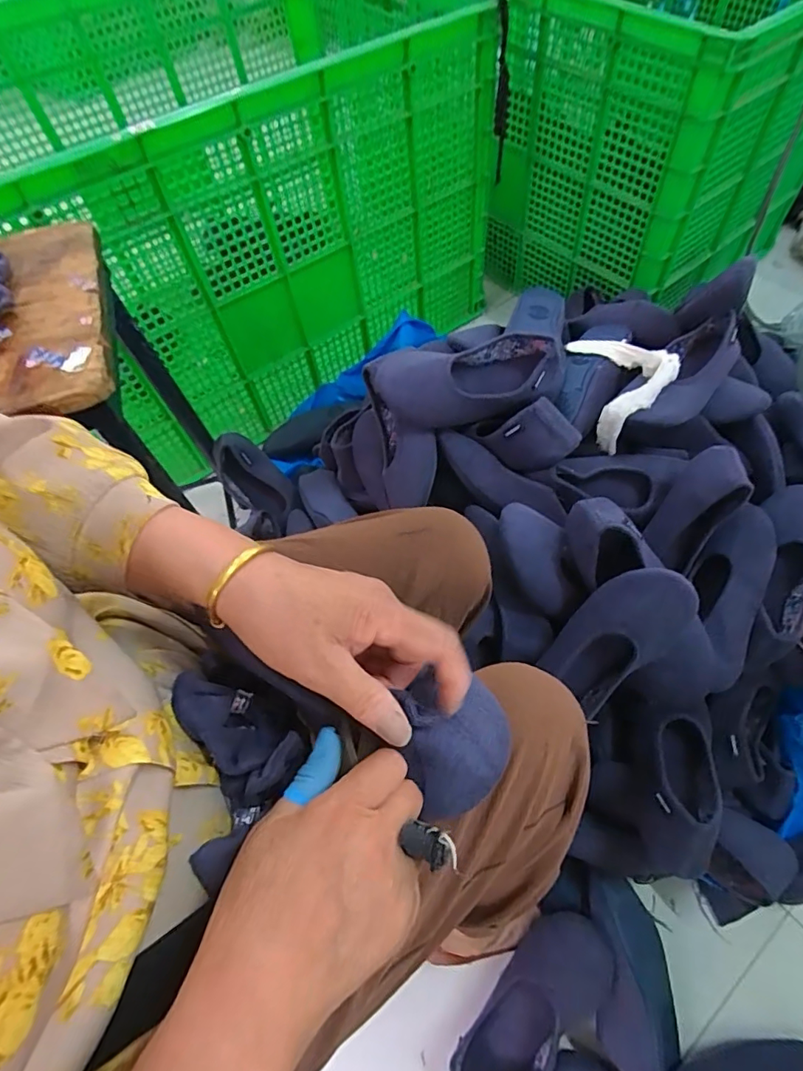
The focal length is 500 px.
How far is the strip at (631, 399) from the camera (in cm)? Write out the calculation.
Edges: (566, 352), (676, 352)
Physical size across the view: about 15.5 cm
Size in pixels = 676 - 566 = 110 px
Distance from the camera = focal length * physical size / size in pixels = 500 * 15.5 / 110 = 70.5 cm
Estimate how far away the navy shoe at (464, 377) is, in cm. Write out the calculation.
Edges: (369, 396), (563, 365)
Physical size across the view: about 25.7 cm
Size in pixels = sqrt((563 - 369)^2 + (396 - 365)^2) = 196 px
Distance from the camera = focal length * physical size / size in pixels = 500 * 25.7 / 196 = 65.6 cm
